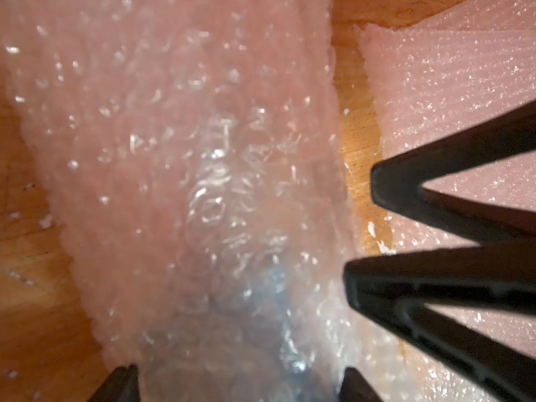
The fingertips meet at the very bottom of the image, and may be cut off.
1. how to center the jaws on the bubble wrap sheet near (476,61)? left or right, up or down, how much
19.7 centimeters to the right, then 6.6 centimeters up
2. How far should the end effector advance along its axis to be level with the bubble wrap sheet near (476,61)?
22.2 centimeters
